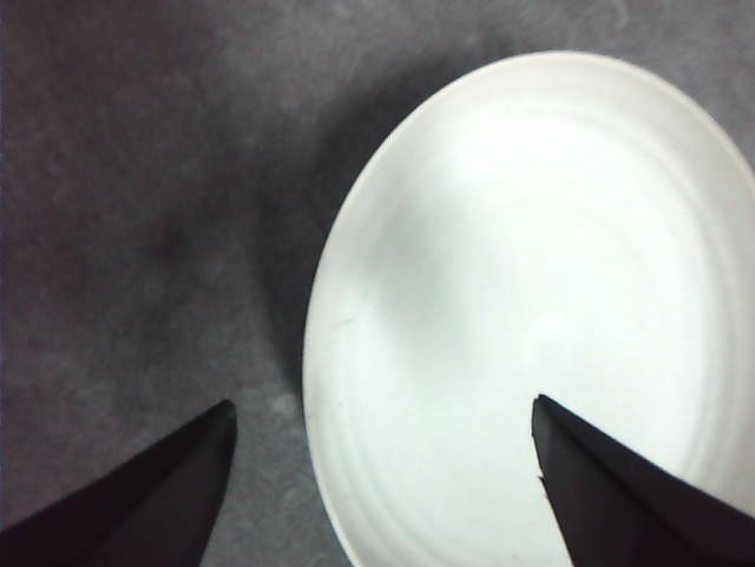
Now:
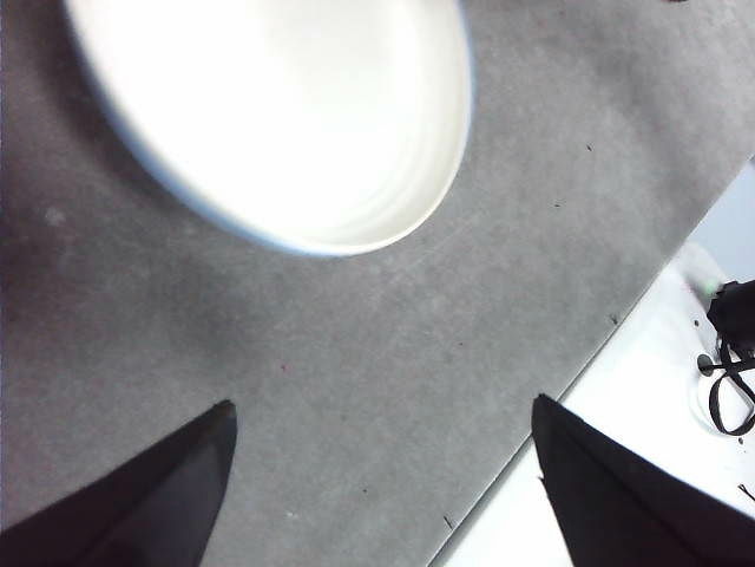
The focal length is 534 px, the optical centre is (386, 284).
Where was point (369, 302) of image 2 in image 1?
out of view
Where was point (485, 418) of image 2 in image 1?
out of view
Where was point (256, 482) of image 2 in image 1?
out of view
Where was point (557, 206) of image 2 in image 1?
out of view
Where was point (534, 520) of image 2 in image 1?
out of view
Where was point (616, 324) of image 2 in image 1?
out of view
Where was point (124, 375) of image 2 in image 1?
out of view
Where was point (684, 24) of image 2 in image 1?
out of view
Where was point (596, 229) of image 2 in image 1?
out of view
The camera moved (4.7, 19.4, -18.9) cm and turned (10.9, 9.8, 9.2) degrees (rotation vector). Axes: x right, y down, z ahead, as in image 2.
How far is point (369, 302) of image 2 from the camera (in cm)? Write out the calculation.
Match in image 1: out of view, so can't triangulate
Depth by eye ≈ 35.2 cm
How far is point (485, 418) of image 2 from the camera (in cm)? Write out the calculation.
Match in image 1: out of view, so can't triangulate
Depth by eye ≈ 36.5 cm
